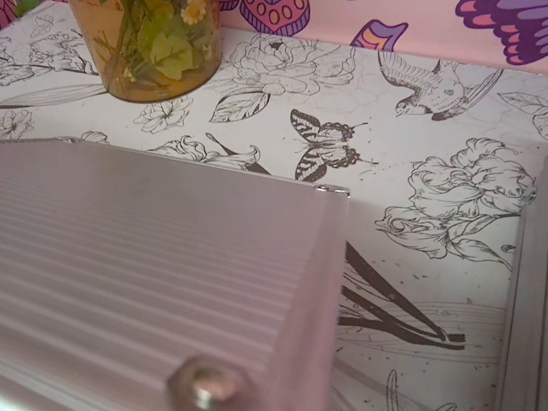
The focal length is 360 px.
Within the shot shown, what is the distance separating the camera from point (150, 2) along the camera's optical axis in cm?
32.9

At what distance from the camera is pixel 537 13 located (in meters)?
0.401

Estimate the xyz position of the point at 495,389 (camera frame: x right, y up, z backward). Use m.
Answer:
(0.117, -0.095, -0.214)

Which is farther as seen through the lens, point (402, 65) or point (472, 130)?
point (402, 65)

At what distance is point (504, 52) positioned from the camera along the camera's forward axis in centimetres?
42.9

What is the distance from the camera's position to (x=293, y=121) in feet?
1.176

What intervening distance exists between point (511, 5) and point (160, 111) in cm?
34.4

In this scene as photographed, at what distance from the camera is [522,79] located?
39.1cm

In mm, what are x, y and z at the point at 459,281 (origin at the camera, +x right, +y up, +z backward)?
(116, -47, -256)

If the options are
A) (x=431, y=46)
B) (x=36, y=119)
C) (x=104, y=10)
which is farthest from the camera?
(x=431, y=46)

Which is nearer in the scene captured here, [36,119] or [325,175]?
[325,175]

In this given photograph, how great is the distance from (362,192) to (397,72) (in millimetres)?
159

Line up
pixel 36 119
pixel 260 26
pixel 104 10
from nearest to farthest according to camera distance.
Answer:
pixel 104 10
pixel 36 119
pixel 260 26

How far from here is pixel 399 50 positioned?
0.460 meters

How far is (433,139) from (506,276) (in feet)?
0.410

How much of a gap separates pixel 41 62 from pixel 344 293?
46.3 cm

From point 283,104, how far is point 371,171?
0.113m

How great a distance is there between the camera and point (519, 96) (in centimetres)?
37.6

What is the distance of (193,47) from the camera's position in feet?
1.230

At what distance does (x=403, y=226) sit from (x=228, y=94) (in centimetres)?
21.5

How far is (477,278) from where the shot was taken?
0.848 feet

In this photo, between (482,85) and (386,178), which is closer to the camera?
(386,178)

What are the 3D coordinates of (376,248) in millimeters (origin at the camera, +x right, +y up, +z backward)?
(69, -30, -270)
